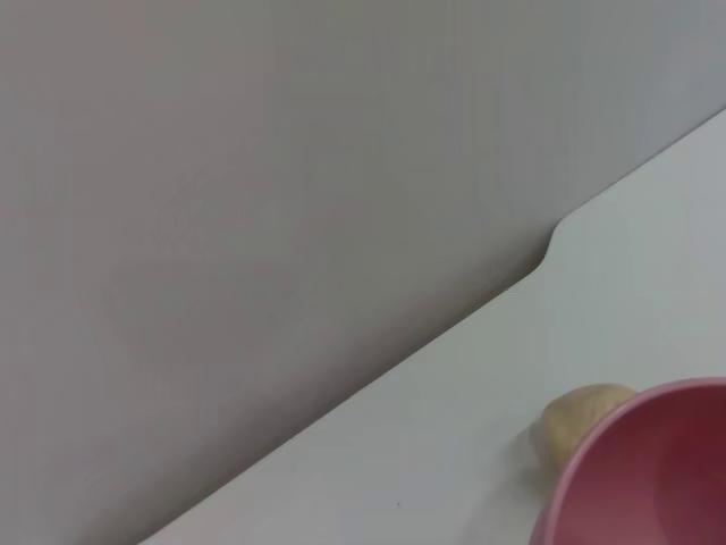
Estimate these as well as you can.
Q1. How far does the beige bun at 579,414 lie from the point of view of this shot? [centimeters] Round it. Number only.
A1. 35

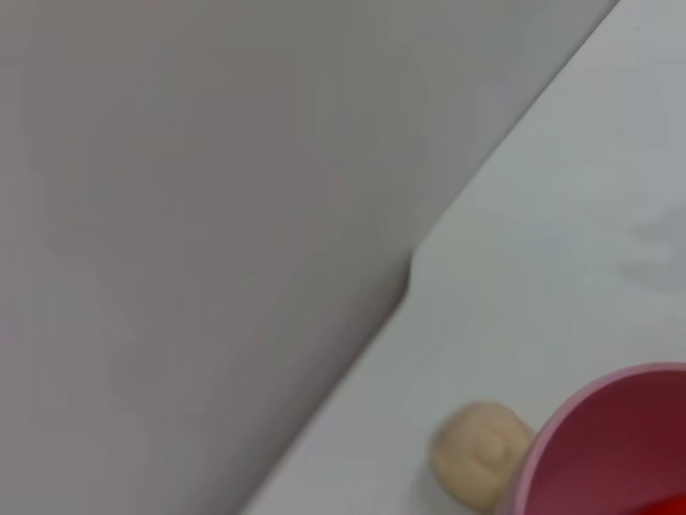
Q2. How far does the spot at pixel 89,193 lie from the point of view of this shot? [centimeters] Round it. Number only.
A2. 32

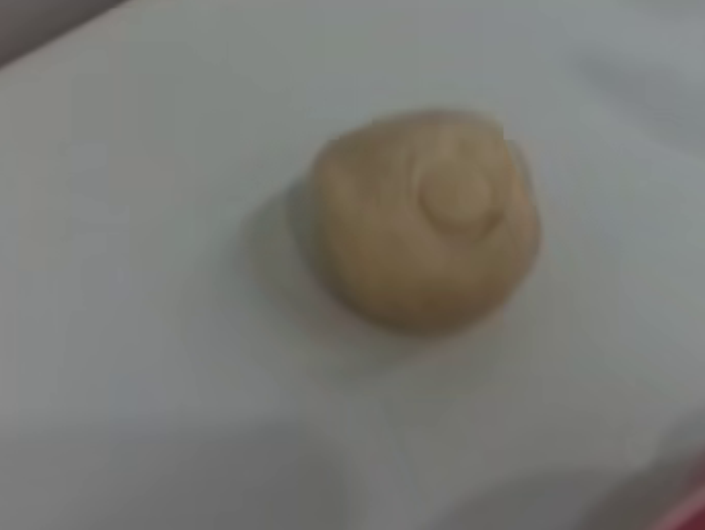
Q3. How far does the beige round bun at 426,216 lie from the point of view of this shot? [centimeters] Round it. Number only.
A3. 30

